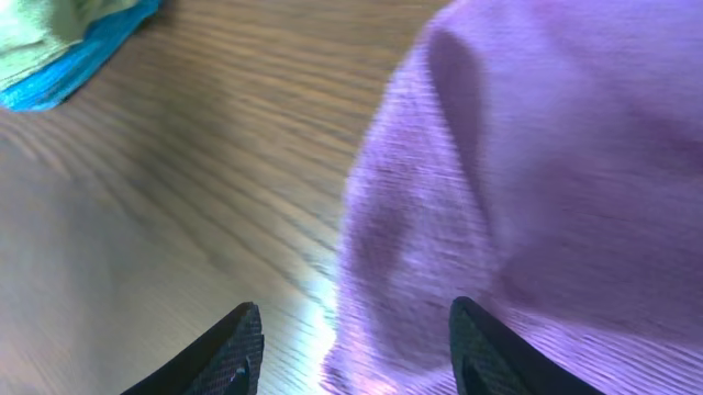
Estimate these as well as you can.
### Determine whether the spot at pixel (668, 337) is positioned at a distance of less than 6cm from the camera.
No

